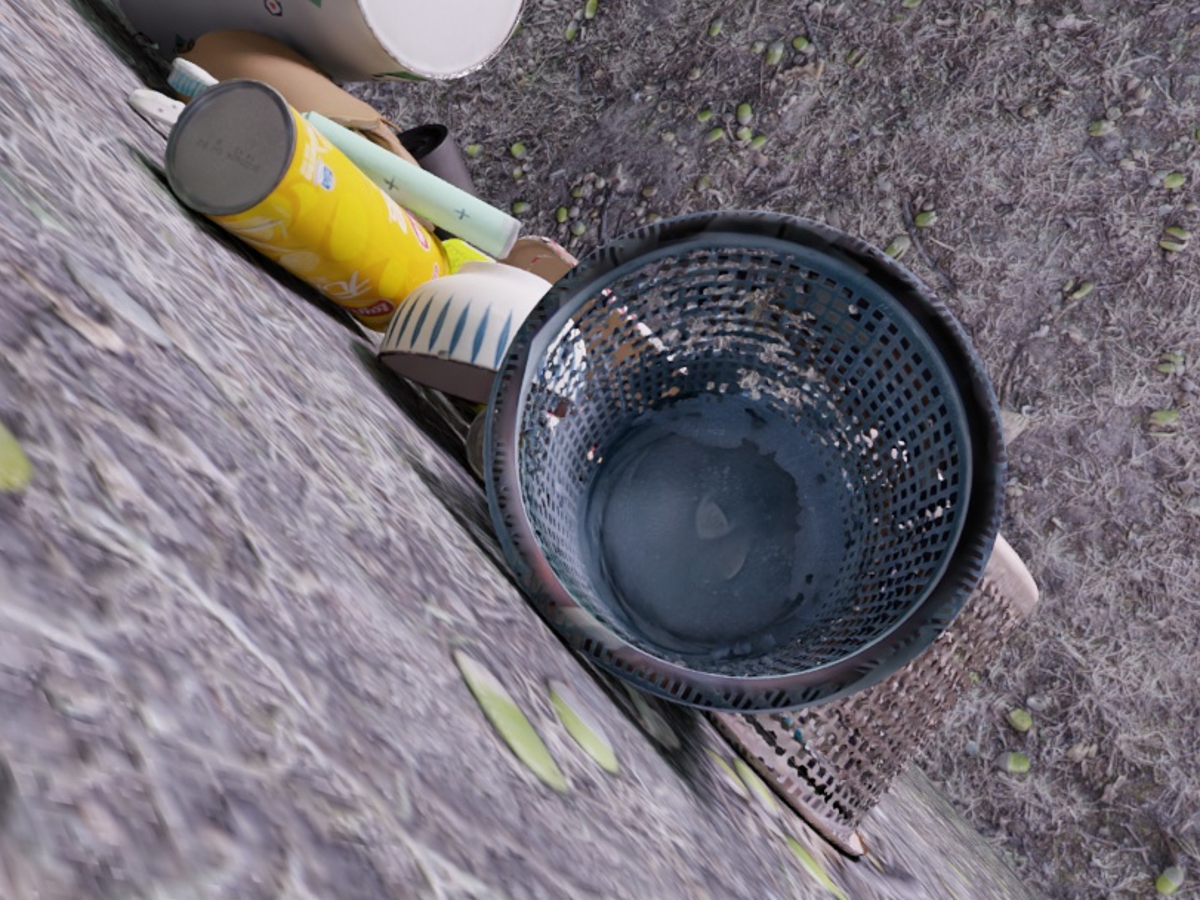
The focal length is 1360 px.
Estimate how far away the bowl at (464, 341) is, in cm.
76.3
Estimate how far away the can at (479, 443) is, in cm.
78.4
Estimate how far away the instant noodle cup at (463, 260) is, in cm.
96.0
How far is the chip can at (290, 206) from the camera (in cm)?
73.2
